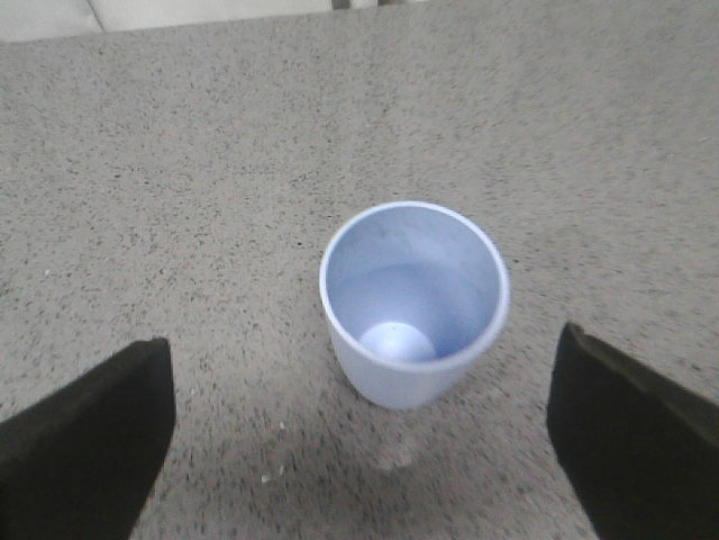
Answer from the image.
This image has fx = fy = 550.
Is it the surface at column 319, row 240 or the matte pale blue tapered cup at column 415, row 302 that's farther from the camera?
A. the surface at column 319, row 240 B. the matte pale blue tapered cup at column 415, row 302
A
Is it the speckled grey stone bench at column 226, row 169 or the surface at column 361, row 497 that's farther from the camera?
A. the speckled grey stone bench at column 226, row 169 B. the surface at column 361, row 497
A
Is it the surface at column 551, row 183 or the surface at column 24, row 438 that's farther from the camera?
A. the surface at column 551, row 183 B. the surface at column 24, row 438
A
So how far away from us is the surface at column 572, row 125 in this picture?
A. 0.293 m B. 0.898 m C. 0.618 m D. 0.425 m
D
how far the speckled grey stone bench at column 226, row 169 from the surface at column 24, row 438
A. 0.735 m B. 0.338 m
B
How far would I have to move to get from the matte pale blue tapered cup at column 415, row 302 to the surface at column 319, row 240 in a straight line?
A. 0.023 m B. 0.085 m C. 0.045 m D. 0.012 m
B
